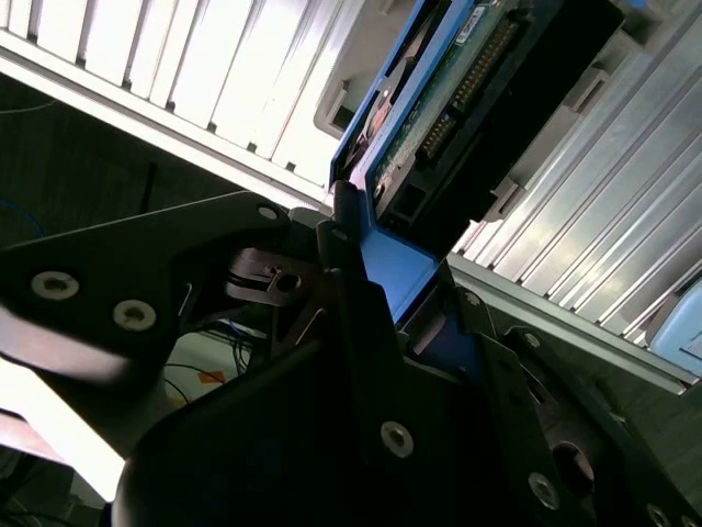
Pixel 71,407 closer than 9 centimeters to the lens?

yes

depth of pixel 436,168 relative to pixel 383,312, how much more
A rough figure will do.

by 3 centimeters

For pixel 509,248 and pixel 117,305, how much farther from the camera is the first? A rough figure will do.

My estimate is 39 centimeters.

